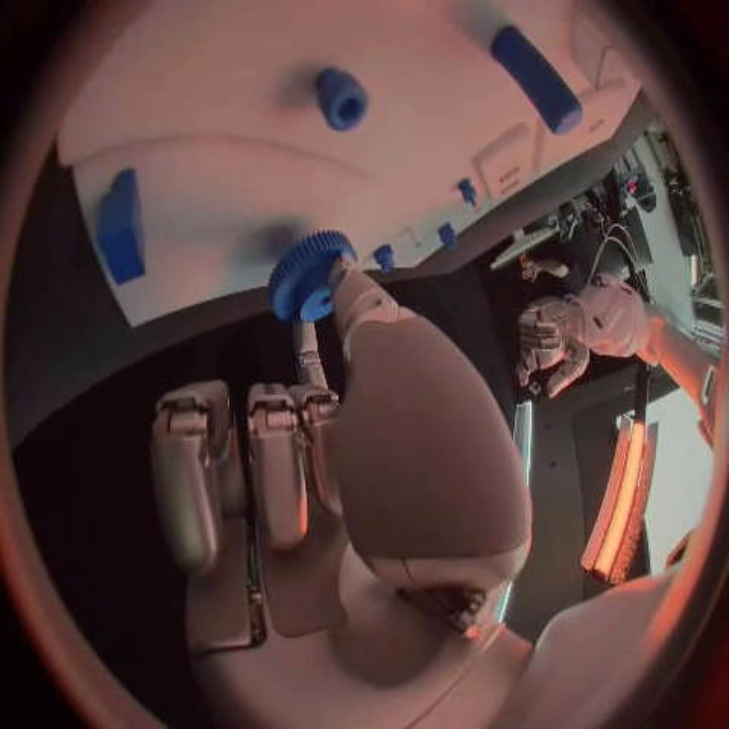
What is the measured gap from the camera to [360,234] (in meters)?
0.165

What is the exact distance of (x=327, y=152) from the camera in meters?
0.075

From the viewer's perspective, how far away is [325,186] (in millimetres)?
96

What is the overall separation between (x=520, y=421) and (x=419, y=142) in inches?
121.29

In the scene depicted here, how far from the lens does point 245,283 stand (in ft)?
0.451

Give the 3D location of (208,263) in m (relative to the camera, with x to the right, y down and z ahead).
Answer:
(-0.088, -0.048, 0.096)

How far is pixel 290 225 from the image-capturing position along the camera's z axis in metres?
0.111

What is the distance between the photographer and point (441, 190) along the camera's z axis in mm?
148

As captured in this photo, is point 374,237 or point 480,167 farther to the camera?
point 374,237

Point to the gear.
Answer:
(312,274)

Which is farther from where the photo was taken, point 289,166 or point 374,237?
point 374,237

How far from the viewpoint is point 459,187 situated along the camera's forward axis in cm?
14.8

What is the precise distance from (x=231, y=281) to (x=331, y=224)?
0.079 meters

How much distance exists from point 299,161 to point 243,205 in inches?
1.25

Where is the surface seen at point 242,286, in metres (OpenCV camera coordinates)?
(-0.090, -0.048, 0.139)

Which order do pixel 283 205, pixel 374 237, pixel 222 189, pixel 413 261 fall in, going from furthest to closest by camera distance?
pixel 413 261, pixel 374 237, pixel 283 205, pixel 222 189

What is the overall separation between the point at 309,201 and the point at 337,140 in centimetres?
3.6

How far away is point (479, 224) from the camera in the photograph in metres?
0.277
